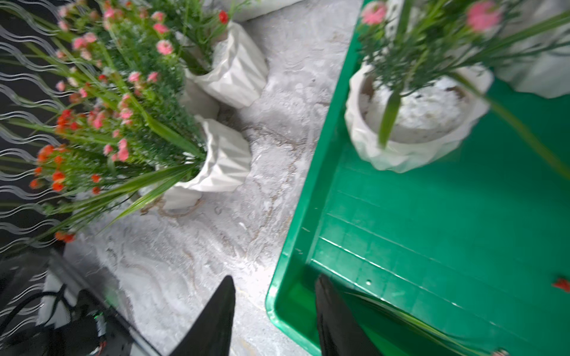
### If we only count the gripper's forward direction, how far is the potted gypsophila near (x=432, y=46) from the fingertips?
approx. 50mm

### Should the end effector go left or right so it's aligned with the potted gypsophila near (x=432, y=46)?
right

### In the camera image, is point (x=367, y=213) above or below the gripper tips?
above

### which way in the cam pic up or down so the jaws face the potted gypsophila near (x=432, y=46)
up

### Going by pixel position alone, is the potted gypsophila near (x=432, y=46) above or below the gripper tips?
above

